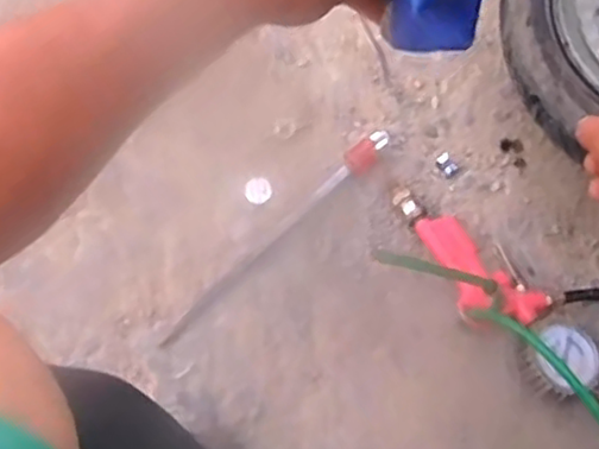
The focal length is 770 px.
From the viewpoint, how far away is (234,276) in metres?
0.718

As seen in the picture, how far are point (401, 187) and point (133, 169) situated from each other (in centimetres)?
24.8

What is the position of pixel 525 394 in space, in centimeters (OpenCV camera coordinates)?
(19.7, 14.8, 66.4)

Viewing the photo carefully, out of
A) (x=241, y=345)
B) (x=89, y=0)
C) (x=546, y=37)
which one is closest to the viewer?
(x=89, y=0)

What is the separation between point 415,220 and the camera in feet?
2.301

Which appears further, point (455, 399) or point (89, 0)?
point (455, 399)

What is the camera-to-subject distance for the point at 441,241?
69.4 cm

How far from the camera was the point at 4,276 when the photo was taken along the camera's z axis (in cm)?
72.5

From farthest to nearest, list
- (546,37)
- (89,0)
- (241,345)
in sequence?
1. (241,345)
2. (546,37)
3. (89,0)

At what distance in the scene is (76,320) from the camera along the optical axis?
72.1cm

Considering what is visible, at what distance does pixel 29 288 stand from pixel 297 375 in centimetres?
25.6

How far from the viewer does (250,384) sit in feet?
2.281

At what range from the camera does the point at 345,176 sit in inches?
28.28

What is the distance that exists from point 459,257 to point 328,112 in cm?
18.6

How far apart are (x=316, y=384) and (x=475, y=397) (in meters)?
0.140

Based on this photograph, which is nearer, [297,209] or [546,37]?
[546,37]

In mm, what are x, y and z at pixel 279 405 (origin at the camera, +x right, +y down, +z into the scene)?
(-16, 158, 688)

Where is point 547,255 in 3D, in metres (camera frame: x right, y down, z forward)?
(0.231, 0.030, 0.704)

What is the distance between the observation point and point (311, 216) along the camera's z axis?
719mm

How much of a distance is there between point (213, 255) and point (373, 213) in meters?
0.152

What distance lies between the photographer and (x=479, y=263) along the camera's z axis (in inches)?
27.16

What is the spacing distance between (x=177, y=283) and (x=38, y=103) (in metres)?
0.401
